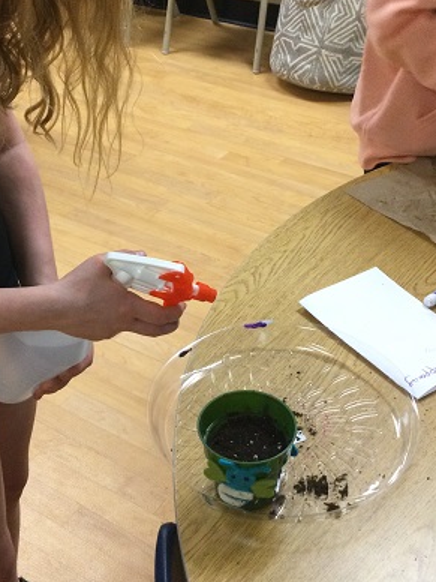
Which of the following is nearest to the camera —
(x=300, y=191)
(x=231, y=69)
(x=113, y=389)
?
(x=113, y=389)

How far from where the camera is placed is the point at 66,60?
1.03 m

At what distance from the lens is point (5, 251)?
1.07 meters

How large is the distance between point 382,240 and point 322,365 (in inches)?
11.4

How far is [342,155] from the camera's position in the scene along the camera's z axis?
10.3 feet

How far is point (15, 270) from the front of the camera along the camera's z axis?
1.15m

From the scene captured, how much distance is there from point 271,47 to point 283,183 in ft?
4.11

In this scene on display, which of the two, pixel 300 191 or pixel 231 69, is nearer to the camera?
pixel 300 191

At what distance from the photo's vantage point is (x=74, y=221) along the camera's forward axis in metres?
2.78

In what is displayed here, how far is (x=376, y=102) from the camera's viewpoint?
1.48 meters

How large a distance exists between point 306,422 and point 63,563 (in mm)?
968

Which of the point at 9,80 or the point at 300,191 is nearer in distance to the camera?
the point at 9,80

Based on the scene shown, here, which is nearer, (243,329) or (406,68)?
(243,329)

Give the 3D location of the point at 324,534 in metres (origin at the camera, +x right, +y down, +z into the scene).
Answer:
(0.10, 0.24, 0.83)

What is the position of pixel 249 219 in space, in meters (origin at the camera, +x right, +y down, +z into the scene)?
(0.10, -0.24, 2.77)

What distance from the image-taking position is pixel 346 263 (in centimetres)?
119

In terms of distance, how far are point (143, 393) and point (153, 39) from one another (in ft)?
8.65

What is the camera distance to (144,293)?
2.87 ft

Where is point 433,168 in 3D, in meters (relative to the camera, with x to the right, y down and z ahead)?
(0.36, -0.20, 1.38)

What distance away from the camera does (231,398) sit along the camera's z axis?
2.87ft

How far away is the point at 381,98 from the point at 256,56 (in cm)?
245

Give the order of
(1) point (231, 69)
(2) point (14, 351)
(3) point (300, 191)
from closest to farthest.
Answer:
(2) point (14, 351), (3) point (300, 191), (1) point (231, 69)

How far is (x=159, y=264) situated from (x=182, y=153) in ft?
7.93
